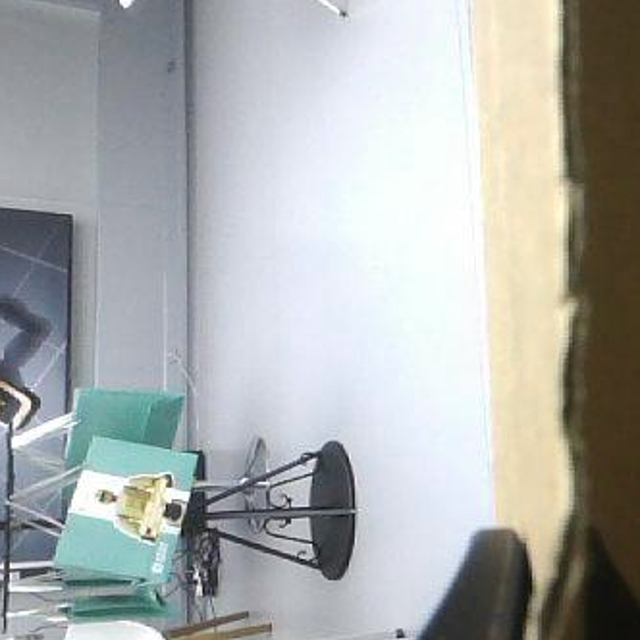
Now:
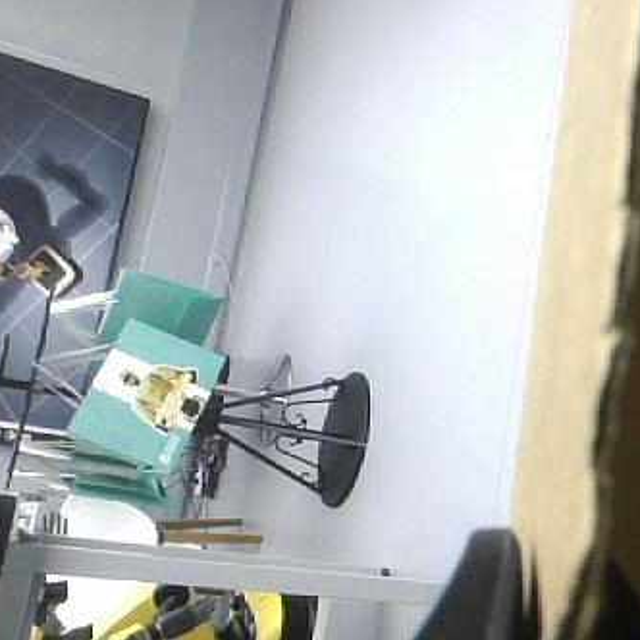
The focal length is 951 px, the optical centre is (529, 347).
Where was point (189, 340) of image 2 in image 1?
[158, 445]
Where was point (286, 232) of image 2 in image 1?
[234, 317]
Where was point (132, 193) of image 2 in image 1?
[72, 311]
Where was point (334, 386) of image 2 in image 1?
[312, 459]
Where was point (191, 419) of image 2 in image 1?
[176, 523]
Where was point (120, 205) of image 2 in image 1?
[63, 325]
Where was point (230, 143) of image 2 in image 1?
[161, 241]
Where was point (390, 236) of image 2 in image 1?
[337, 300]
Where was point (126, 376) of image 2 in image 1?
[101, 495]
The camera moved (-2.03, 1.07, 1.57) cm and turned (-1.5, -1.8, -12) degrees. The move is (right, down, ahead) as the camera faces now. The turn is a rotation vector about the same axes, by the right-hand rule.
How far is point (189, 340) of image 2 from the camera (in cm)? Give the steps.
Match in image 1: (158, 445)
Lens distortion: small
Without the rotation = (158, 445) rotated by (1.5, 1.8, 12) degrees = (183, 344)
Parallax in x = 183 - 189 = -6 px, too small to triangulate
Depth by eye ≈ 321.1 cm
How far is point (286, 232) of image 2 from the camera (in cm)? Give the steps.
Match in image 1: (234, 317)
Lens distortion: small
Without the rotation = (234, 317) rotated by (1.5, 1.8, 12) degrees = (281, 235)
Parallax in x = 281 - 286 = -5 px, too small to triangulate
Depth by eye ≈ 394.1 cm
